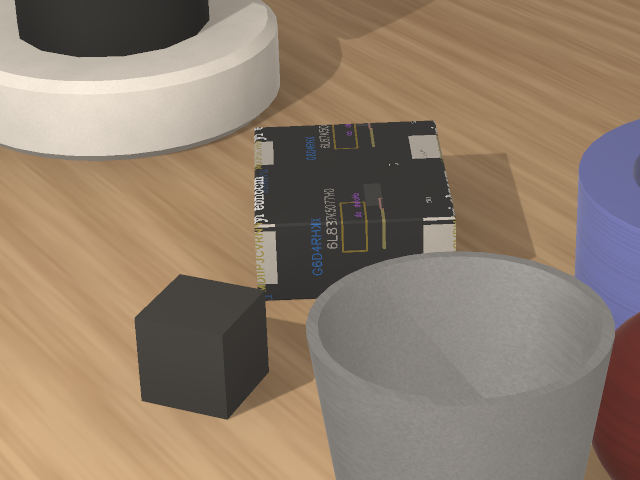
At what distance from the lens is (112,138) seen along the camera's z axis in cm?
74.6

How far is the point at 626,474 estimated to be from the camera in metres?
0.508

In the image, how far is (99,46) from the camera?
0.760 m

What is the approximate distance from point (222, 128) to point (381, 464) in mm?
334

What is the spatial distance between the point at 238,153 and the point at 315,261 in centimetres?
12.9

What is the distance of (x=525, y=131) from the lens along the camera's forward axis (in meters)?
0.768

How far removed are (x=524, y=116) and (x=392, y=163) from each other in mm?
126

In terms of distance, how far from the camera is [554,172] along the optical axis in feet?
2.402

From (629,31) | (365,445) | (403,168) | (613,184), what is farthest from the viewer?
(629,31)

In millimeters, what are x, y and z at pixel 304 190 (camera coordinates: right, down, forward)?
(-5, -18, 656)

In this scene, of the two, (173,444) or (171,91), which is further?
(171,91)

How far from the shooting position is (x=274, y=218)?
63.7cm

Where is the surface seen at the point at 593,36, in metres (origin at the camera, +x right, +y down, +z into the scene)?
(0.127, -0.095, 0.861)

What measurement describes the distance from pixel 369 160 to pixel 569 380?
0.248m

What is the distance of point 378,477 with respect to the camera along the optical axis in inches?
17.89

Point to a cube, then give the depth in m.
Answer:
(202, 346), 0.571 m

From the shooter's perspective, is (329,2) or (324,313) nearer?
(324,313)

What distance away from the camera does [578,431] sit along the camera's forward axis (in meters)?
0.453
